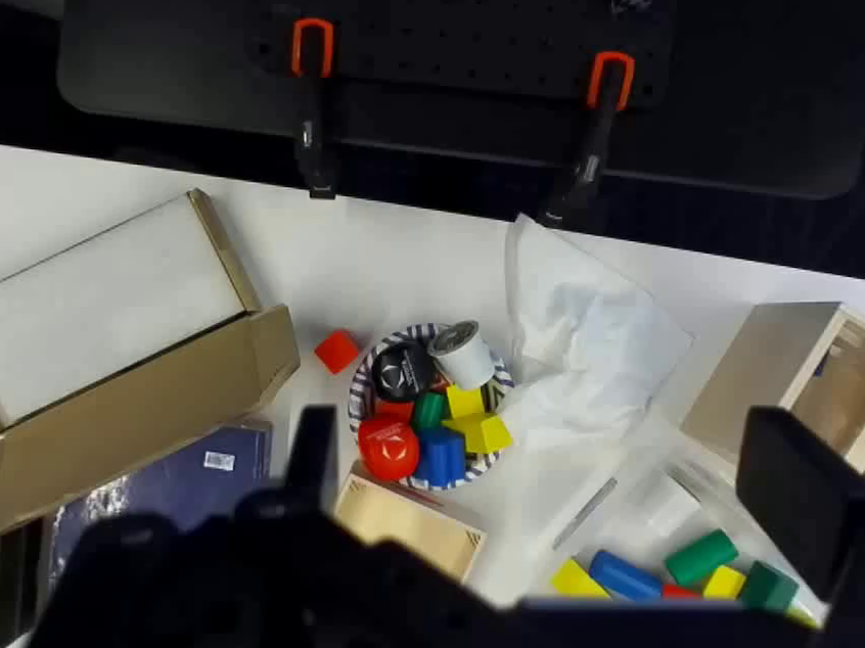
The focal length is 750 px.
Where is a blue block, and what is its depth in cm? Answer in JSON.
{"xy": [438, 471], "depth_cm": 65.5}
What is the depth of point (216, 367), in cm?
60.5
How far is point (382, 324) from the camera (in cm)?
69.5
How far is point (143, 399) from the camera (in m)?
0.61
